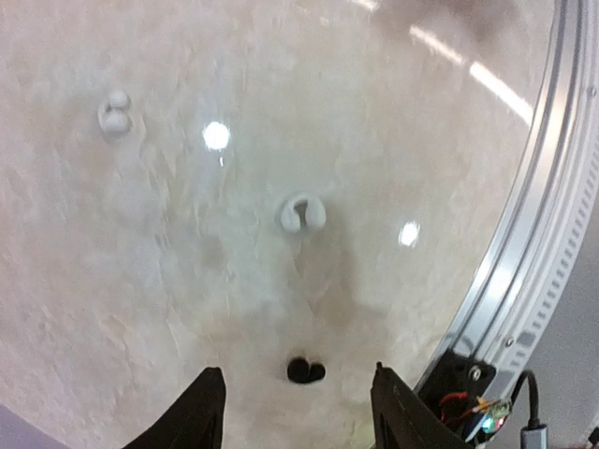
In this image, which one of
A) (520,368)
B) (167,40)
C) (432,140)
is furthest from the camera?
(520,368)

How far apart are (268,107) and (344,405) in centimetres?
23.1

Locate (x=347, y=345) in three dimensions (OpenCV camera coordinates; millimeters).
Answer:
(37, 92, 219)

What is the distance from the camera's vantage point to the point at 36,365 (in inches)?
7.65

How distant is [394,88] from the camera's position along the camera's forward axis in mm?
198

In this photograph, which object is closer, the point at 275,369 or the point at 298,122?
the point at 298,122

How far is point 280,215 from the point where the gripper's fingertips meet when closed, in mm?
122

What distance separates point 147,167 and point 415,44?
204 millimetres

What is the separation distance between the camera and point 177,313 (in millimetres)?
202

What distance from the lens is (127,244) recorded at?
7.57 inches

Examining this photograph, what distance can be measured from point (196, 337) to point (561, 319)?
35.4 cm

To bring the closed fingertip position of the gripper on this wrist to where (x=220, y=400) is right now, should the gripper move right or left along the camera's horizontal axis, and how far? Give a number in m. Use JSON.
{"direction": "left", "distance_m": 0.026}

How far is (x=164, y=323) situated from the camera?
0.20 m

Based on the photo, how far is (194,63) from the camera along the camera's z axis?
182 mm

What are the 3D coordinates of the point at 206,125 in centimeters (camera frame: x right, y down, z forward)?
(-5.7, -5.9, 18.9)

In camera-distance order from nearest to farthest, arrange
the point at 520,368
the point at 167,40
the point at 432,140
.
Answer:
the point at 167,40 < the point at 432,140 < the point at 520,368

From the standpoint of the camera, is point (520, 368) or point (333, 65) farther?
point (520, 368)

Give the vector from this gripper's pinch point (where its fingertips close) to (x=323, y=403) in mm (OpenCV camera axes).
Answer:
(20, 93, 131)

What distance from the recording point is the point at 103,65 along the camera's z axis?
0.570ft

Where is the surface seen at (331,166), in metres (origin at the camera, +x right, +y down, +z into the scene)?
(0.022, -0.034, 0.201)

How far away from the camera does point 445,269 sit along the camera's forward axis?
0.22m

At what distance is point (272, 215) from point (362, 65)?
0.383ft

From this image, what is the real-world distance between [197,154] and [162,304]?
0.339 ft

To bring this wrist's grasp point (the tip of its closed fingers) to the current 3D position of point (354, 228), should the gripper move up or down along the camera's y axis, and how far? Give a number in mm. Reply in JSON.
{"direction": "up", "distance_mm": 47}

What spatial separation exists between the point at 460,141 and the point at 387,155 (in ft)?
0.20

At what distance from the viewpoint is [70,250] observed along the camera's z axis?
18.8cm
